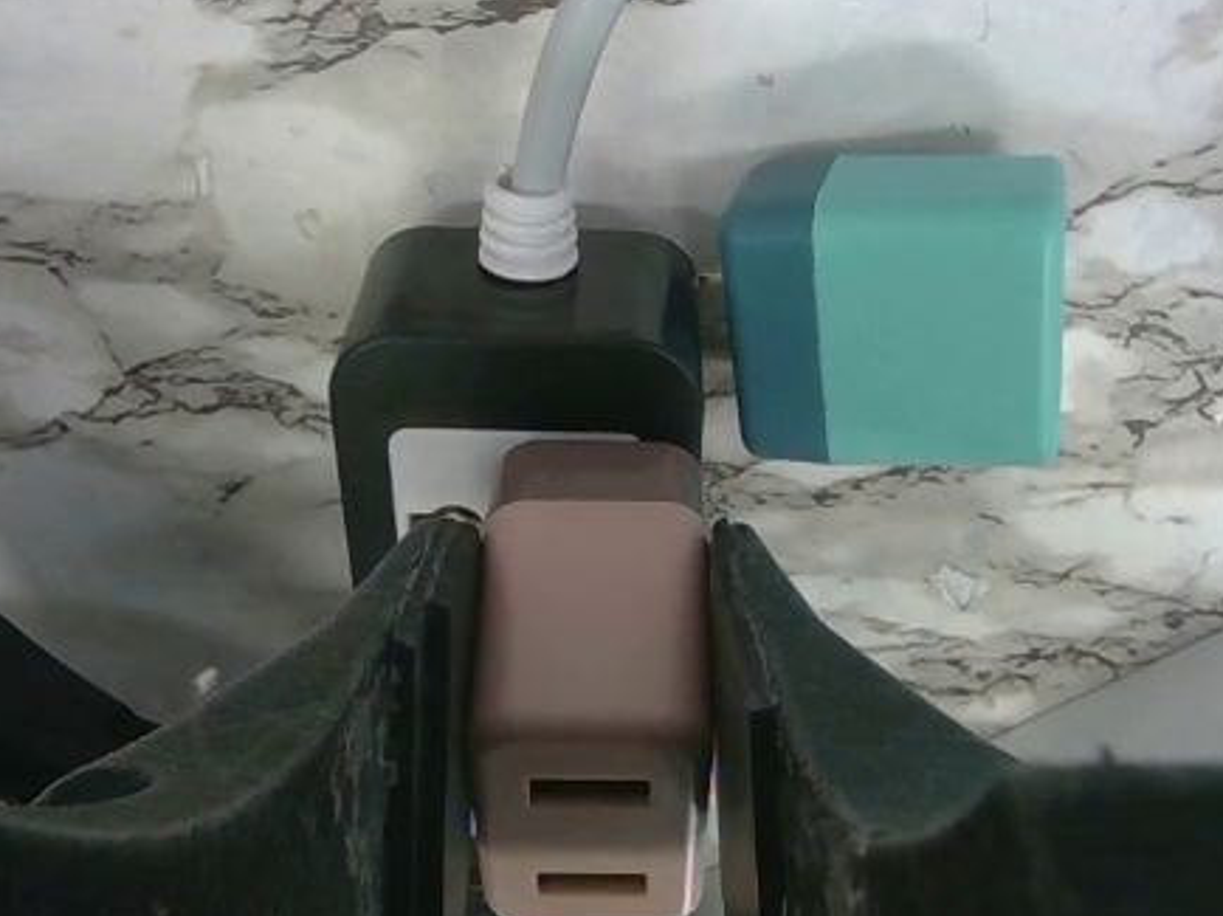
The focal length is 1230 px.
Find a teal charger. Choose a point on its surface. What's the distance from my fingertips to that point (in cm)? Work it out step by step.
Where the fingertips would meet: pixel (595, 551), depth ≈ 14.9 cm
Teal charger: pixel (891, 255), depth ≈ 16.2 cm
Forward = object depth - fingertip depth = 16.2 - 14.9 = 1.3 cm
Right of the fingertips ≈ 3.9 cm
Down from the fingertips ≈ -3.8 cm
Straight-line distance = √(forward² + right² + down²) = √(1.3² + 3.9² + (-3.8)²) = 5.6 cm
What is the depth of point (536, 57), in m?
0.180
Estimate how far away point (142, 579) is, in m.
0.223
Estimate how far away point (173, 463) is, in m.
0.211
